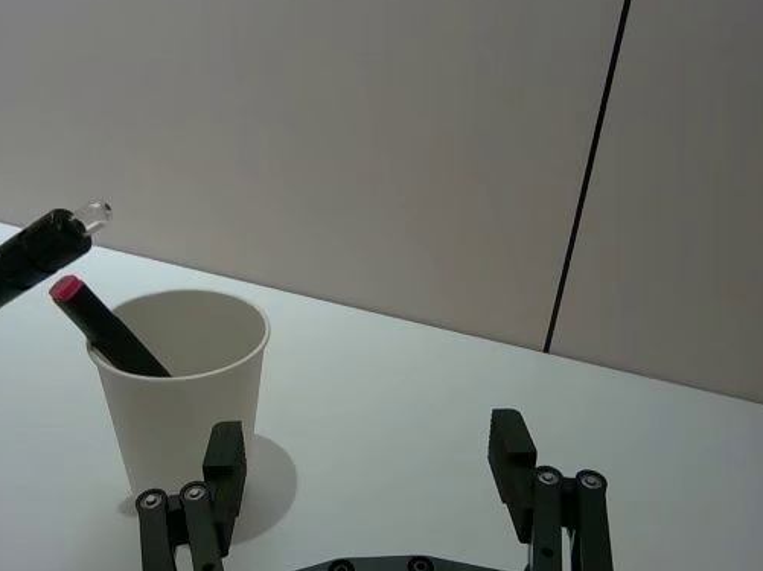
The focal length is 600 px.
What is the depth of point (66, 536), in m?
0.326
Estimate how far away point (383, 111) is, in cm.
48.5
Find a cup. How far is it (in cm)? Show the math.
Location: (189, 417)
Edges: (109, 409), (261, 361)
Apparent size = √((261 - 109)² + (409 - 361)²) = 159 px
Real size ≈ 7.7 cm
Distance = focal length · real size / apparent size = 600 · 7.7 / 159 = 29.1 cm
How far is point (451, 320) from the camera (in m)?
0.540
